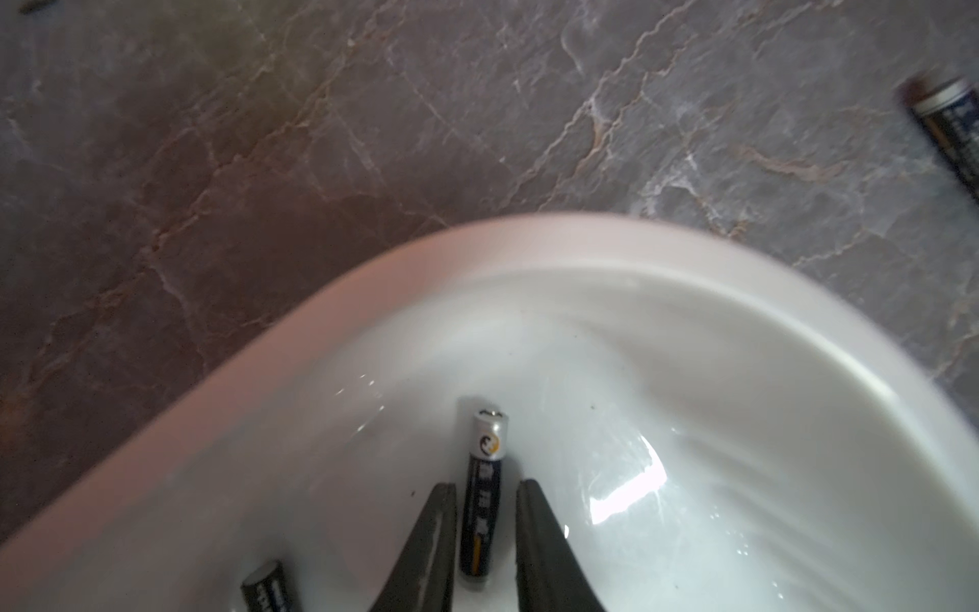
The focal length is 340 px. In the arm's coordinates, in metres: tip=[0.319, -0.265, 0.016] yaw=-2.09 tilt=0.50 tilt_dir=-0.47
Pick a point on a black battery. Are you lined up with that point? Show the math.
Black battery: pixel (487, 455)
Where the gripper would land: (486, 496)
Error right in the image: about 0.001 m
Error up in the image: about 0.011 m
Image right, in the arm's axes = (cos(yaw), sin(yaw)) = (cos(-2.09), sin(-2.09)) = (-0.496, -0.868)
Image up, in the arm's axes = (-sin(yaw), cos(yaw)) = (0.868, -0.496)
Move = error right * image right + error up * image up = 0.001 * (-0.496, -0.868) + 0.011 * (0.868, -0.496) = (0.009, -0.006) m
New position = tip + move = (0.319, -0.265) + (0.009, -0.006) = (0.328, -0.271) m
Distance to move = sqrt(0.009^2 + (-0.006)^2) = 0.011 m
Lined up (within 0.02 m)? 0.011 < 0.02, so yes
